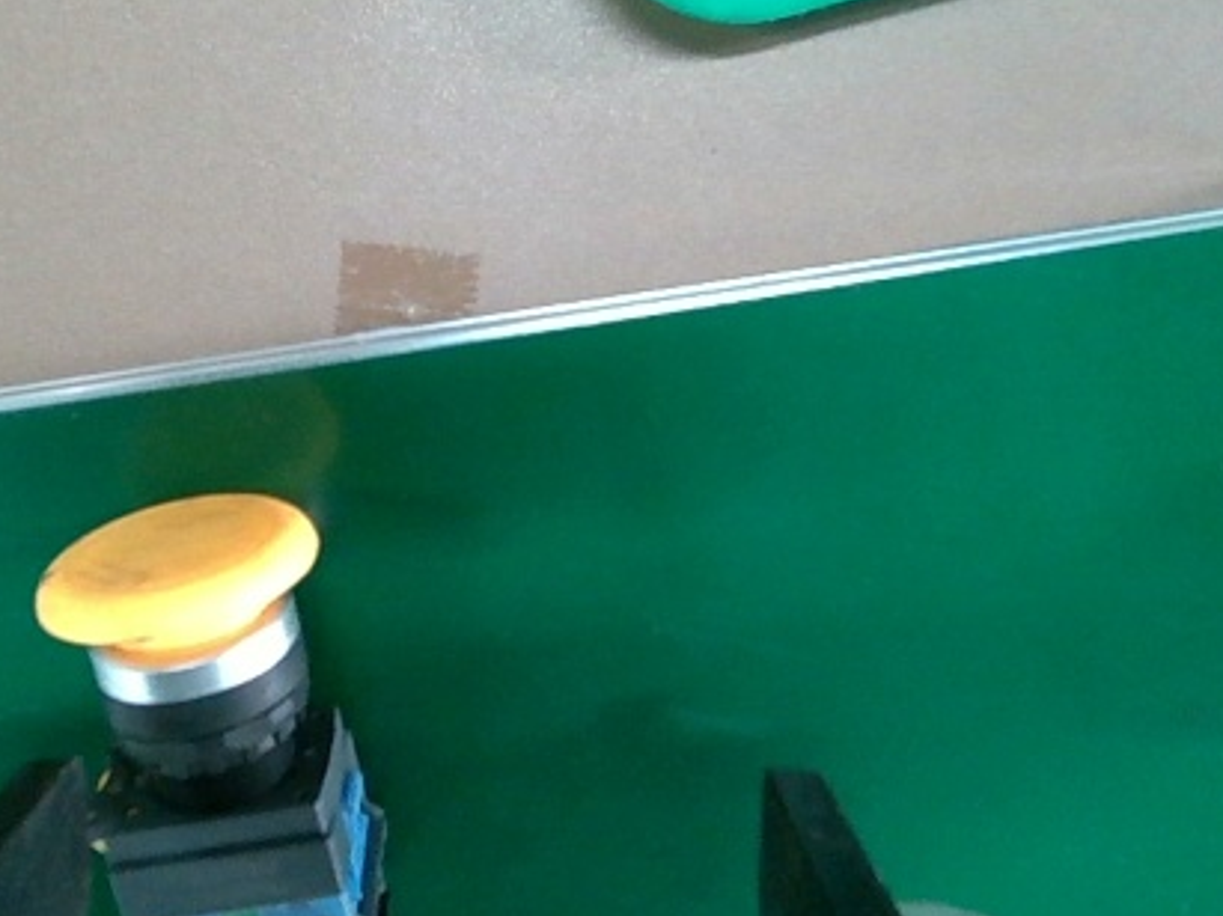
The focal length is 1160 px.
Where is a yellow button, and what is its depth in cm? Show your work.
Position in the image: (168, 581)
Opposite edges: (38, 604), (314, 558)
Size in pixels = sqrt((314 - 38)**2 + (604 - 558)**2) = 280 px
True size ~ 3.8 cm
Depth = focal length * true size / size in pixels = 1160 * 3.8 / 280 = 15.7 cm
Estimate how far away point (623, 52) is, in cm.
23.9
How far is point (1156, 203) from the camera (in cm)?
24.6
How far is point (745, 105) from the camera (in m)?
0.24
